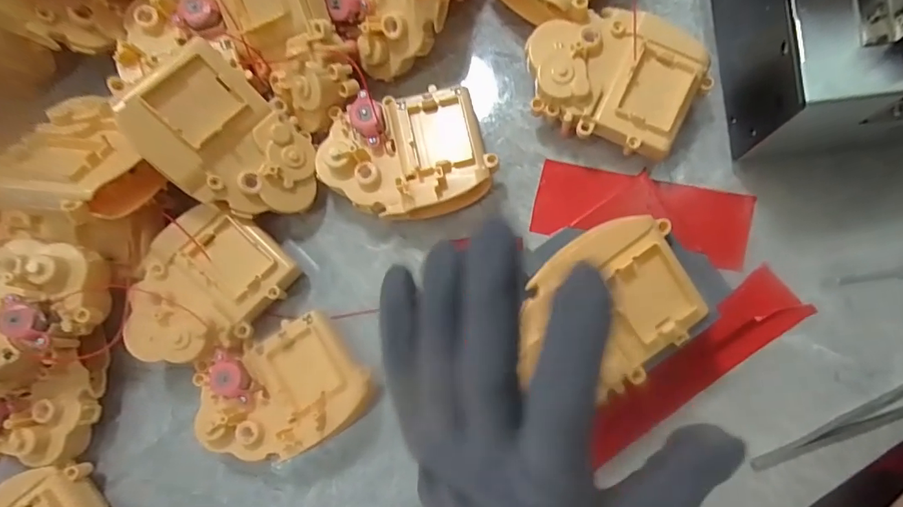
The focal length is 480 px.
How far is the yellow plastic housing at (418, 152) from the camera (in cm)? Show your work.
Endpoints: (314, 160), (498, 160)
True size ≈ 11.1 cm
Apparent size = 498 - 314 = 184 px
Distance from the camera = focal length × true size / apparent size = 480 × 11.1 / 184 = 29.0 cm
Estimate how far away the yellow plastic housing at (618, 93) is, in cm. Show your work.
Endpoints: (533, 81), (712, 81)
True size ≈ 10.6 cm
Apparent size = 712 - 533 = 179 px
Distance from the camera = focal length × true size / apparent size = 480 × 10.6 / 179 = 28.4 cm
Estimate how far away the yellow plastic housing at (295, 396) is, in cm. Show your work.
Endpoints: (195, 436), (357, 361)
True size ≈ 10.7 cm
Apparent size = √((357 - 195)² + (436 - 361)²) = 179 px
Distance from the camera = focal length × true size / apparent size = 480 × 10.7 / 179 = 28.7 cm
